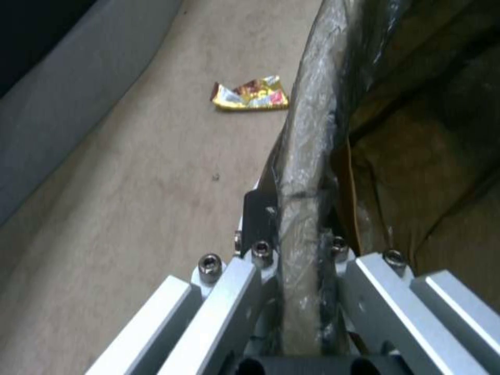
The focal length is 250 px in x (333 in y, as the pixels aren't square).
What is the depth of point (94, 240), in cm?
53.9
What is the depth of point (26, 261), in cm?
53.6
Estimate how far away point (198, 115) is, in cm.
68.1
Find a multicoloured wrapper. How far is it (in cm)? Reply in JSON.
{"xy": [250, 96], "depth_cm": 66.5}
